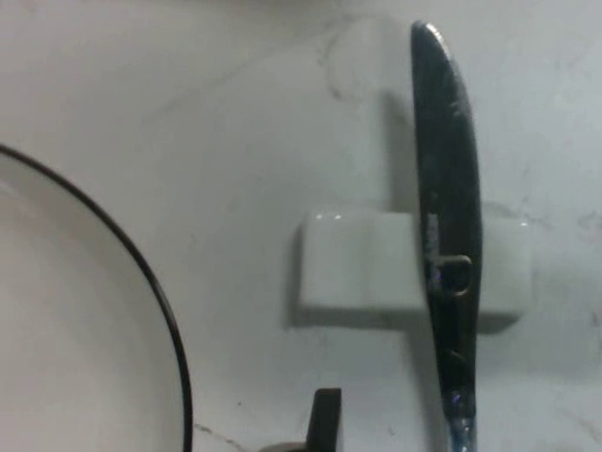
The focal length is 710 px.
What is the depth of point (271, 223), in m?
0.231
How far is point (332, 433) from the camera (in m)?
0.147
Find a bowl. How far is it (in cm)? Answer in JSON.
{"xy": [69, 389], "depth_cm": 22.1}
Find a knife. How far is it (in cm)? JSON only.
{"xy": [445, 175], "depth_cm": 20.9}
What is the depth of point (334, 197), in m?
0.232
